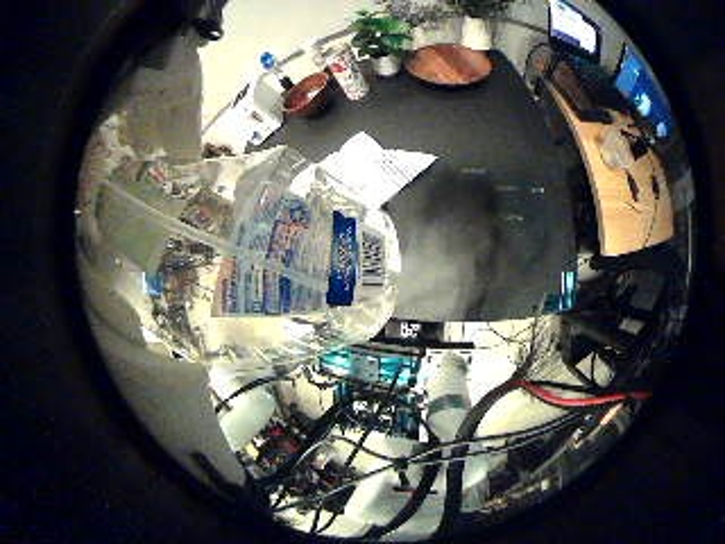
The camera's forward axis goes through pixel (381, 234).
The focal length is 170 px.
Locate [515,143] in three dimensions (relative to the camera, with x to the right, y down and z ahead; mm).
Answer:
(314, -207, 319)

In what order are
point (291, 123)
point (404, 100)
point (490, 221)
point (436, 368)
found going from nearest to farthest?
point (490, 221), point (436, 368), point (404, 100), point (291, 123)

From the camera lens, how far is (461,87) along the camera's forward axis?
1.243ft

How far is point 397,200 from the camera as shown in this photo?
373 millimetres

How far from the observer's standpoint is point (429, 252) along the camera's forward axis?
0.338 metres

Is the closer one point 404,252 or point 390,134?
point 404,252

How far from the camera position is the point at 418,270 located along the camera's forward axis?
338 mm

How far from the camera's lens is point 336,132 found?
1.500 feet

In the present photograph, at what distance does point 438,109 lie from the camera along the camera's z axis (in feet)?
1.260

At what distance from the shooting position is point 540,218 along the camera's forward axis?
284 mm

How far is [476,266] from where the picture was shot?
309mm

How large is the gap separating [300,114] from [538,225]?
711mm

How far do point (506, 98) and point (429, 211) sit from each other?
425 mm

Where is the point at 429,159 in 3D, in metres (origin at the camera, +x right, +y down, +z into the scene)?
(0.096, -0.154, 0.355)

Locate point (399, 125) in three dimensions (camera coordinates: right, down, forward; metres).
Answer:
(0.036, -0.272, 0.404)

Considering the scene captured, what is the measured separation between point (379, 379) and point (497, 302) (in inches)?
15.44

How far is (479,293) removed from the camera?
0.299 m

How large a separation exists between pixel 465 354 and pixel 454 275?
23.5 cm

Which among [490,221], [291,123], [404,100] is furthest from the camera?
[291,123]

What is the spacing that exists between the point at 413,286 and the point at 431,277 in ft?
0.136

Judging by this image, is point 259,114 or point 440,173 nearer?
point 440,173

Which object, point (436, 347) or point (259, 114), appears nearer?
point (436, 347)

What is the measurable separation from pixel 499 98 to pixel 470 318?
1.885 ft
